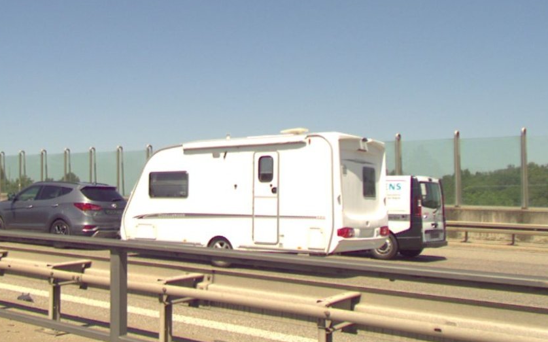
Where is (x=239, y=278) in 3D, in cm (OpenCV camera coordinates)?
(-63, 181, 1140)

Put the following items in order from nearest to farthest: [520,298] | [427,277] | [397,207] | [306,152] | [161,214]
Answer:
[520,298]
[397,207]
[306,152]
[427,277]
[161,214]

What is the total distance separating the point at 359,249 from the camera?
11.3 meters

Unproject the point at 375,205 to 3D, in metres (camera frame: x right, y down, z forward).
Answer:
(1.60, 0.54, 11.19)

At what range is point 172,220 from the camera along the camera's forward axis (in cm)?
1418

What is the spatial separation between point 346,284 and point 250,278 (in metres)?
1.57

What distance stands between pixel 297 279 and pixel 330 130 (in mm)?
2584

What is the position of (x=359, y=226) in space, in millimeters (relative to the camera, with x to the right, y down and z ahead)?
(1362, 892, 11318)

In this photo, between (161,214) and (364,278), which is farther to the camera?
(161,214)

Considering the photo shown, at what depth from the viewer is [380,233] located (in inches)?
437

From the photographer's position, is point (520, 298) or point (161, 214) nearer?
point (520, 298)

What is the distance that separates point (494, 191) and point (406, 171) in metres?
2.05

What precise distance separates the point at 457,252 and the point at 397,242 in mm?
899

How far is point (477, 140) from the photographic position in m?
11.0

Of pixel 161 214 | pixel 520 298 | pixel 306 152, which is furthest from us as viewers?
pixel 161 214

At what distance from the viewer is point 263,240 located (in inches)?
482

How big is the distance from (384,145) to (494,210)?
2406 millimetres

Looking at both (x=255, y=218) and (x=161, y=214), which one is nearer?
(x=255, y=218)

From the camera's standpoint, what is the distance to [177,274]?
11493 mm

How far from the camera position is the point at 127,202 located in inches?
566

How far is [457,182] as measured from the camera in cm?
1054

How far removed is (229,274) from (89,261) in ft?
10.6

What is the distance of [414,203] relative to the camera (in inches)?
428
